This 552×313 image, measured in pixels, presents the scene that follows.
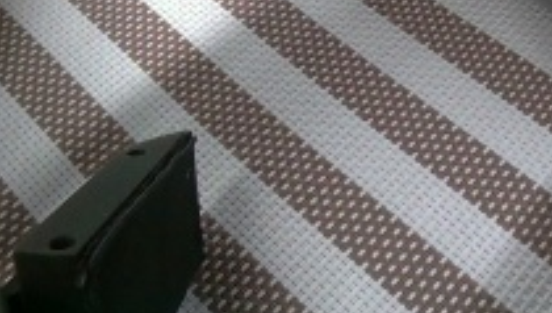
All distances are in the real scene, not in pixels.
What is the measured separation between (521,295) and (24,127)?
0.100 m

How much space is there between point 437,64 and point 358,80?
17 mm

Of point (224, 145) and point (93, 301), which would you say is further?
point (224, 145)

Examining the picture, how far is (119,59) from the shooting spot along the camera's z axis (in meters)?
0.127

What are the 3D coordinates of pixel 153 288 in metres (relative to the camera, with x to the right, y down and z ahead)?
(-0.015, 0.016, 0.075)

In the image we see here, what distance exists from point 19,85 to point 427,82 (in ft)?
0.278

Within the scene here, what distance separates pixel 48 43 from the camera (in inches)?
5.18

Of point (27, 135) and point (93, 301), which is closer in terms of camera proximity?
point (93, 301)

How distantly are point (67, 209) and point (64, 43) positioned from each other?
0.073 meters

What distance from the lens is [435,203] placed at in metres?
0.103

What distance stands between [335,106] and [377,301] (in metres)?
0.040

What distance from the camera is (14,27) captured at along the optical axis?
0.442 ft

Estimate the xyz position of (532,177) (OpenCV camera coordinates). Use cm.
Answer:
(4.8, 0.4, 10.2)

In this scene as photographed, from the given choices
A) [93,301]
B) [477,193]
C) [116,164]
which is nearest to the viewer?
[93,301]

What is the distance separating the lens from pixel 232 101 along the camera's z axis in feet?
0.389

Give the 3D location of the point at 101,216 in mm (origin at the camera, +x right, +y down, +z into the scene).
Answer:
(-19, 7, 67)

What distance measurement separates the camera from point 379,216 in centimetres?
10.3

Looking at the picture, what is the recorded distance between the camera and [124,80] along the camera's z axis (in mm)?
124

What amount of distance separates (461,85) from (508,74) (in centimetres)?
1.1

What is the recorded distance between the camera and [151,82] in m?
0.123

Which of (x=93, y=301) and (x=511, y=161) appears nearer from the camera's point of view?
(x=93, y=301)

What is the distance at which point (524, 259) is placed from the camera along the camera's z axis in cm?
9.6

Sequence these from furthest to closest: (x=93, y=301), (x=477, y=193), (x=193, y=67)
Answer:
(x=193, y=67), (x=477, y=193), (x=93, y=301)
